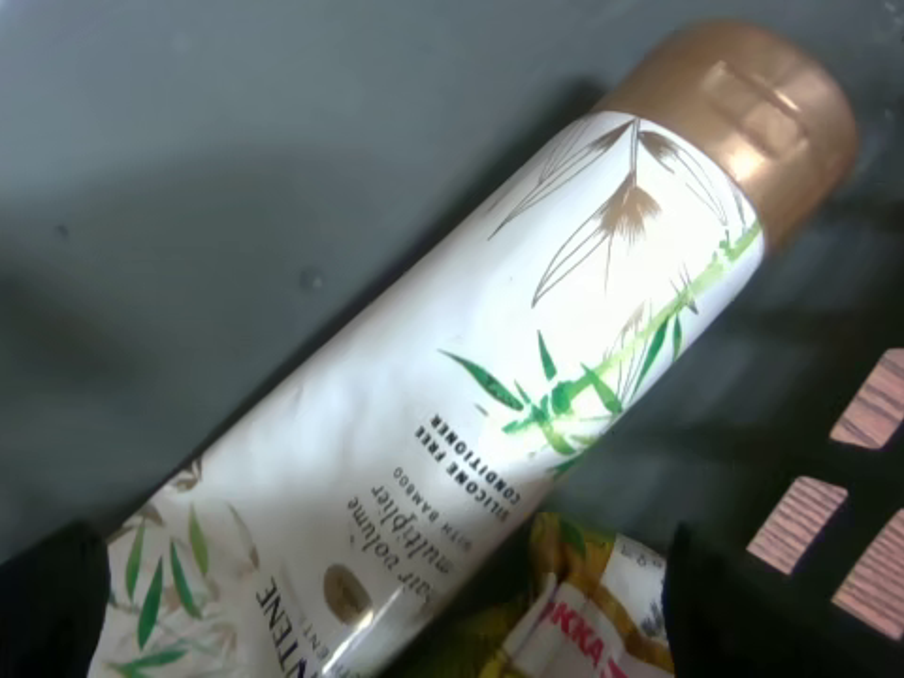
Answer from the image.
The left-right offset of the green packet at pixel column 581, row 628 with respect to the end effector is 37 millimeters right.
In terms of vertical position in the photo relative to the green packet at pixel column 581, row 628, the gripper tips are further up.
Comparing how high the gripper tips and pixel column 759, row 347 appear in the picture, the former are lower.
